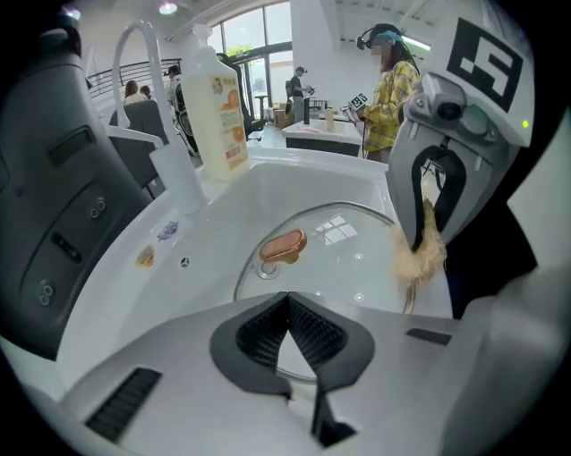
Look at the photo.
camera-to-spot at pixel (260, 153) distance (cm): 35
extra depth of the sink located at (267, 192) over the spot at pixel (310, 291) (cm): 9
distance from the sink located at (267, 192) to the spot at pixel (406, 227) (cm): 32
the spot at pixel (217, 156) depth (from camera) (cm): 23
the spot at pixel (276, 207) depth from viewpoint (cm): 38
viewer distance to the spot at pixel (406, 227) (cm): 10
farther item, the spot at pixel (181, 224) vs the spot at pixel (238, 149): spot at pixel (238, 149)
